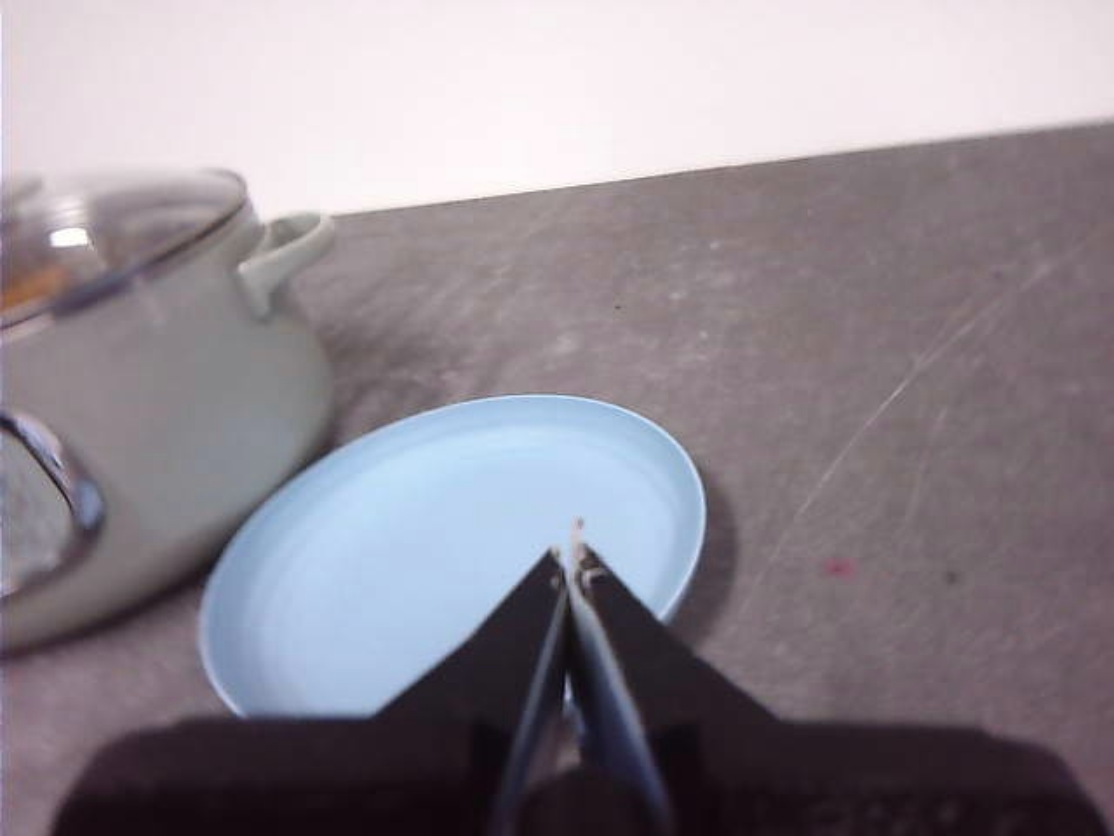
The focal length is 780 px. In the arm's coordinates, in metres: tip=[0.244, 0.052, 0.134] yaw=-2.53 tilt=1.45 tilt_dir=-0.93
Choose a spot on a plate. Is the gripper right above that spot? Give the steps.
Plate: at (369, 566)
Spot straight below the gripper: below the picture
Offset right in the picture ~ -0.107 m
Offset up in the picture ~ 0.157 m
Picture right, in the arm's axes = (cos(yaw), sin(yaw)) = (cos(-2.53), sin(-2.53)) = (-0.819, -0.574)
Picture up, in the arm's axes = (-sin(yaw), cos(yaw)) = (0.574, -0.819)
Move = offset right * picture right + offset up * picture up = -0.107 * (-0.819, -0.574) + 0.157 * (0.574, -0.819) = (0.178, -0.067) m
Target = tip + move = (0.244, 0.052) + (0.178, -0.067) = (0.422, -0.015) m
Length of the move = sqrt(0.178**2 + (-0.067)**2) = 0.190 m
Lined up (within 0.02 m)? 0.190 >= 0.02, so no
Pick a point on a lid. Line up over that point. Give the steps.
Lid: at (79, 234)
Spot straight below the gripper: below the picture
Offset right in the picture ~ -0.276 m
Offset up in the picture ~ 0.328 m
Picture right, in the arm's axes = (cos(yaw), sin(yaw)) = (cos(-2.53), sin(-2.53)) = (-0.819, -0.574)
Picture up, in the arm's axes = (-sin(yaw), cos(yaw)) = (0.574, -0.819)
Move = offset right * picture right + offset up * picture up = -0.276 * (-0.819, -0.574) + 0.328 * (0.574, -0.819) = (0.414, -0.110) m
Target = tip + move = (0.244, 0.052) + (0.414, -0.110) = (0.658, -0.058) m
Length of the move = sqrt(0.414**2 + (-0.110)**2) = 0.428 m
Lined up already (within 0.02 m)? 0.428 >= 0.02, so no
